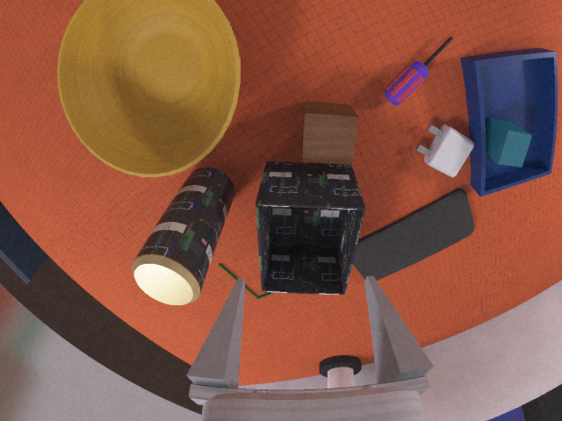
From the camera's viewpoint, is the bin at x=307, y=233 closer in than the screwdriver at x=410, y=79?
No
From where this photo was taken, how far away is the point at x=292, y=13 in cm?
18.4 centimeters
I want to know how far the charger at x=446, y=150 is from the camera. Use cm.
22.3 centimeters
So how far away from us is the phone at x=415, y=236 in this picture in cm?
29.5 centimeters
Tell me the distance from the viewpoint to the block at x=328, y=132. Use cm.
20.2 centimeters
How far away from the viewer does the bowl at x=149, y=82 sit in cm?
21.7 centimeters
